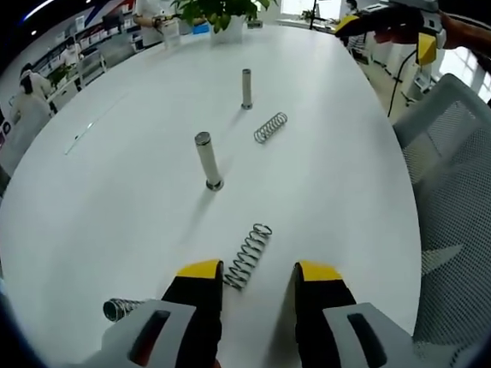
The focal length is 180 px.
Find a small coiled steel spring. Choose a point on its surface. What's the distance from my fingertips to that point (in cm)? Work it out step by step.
Where the fingertips would meet: at (267, 264), depth ≈ 11.6 cm
Small coiled steel spring: at (247, 255), depth ≈ 12.8 cm
Forward = object depth - fingertip depth = 12.8 - 11.6 = 1.2 cm
Right of the fingertips ≈ -1.5 cm
Down from the fingertips ≈ -0.2 cm
Straight-line distance = √(forward² + right² + down²) = √(1.2² + (-1.5)² + (-0.2)²) = 1.9 cm
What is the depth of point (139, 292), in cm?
10.0
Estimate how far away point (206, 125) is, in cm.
22.0
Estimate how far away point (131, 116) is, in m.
0.244
